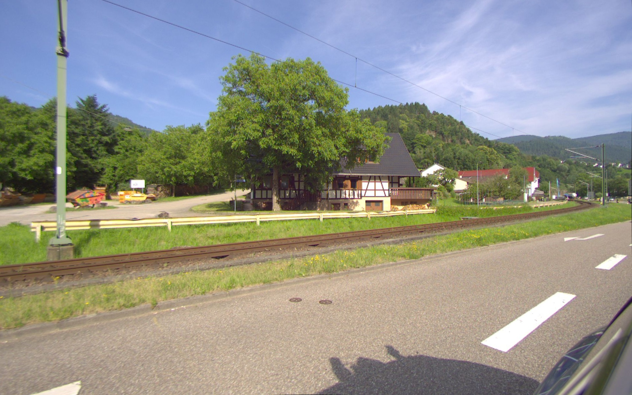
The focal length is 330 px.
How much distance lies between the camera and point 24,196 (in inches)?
1848

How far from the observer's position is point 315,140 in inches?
947

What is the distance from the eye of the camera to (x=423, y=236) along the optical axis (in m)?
11.3

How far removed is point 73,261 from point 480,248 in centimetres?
1083

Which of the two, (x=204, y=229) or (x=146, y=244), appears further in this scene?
(x=204, y=229)

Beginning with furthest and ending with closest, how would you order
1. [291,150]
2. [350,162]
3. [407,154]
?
[407,154]
[350,162]
[291,150]

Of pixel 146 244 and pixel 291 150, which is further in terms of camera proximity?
pixel 291 150

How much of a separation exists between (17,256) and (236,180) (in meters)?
17.6

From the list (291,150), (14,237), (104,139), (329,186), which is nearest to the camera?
(14,237)

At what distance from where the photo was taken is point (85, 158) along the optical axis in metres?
60.5

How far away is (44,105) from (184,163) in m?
33.2

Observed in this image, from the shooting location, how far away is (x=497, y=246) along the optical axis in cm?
1030

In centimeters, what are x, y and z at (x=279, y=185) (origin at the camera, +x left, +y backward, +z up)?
(328, -3369, 82)

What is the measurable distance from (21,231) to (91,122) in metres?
62.5

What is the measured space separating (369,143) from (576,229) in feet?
45.0

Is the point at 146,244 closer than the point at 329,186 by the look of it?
Yes

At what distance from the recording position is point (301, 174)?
2919 centimetres

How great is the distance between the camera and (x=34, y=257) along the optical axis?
904 cm

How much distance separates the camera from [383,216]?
21.5 meters

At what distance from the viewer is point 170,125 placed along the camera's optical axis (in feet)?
159

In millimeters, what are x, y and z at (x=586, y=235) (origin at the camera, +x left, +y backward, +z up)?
(-11461, -13637, -1683)

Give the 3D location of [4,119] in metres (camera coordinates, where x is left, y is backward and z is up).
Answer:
(40.47, -43.02, 9.33)

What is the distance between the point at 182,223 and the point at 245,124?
27.9 ft
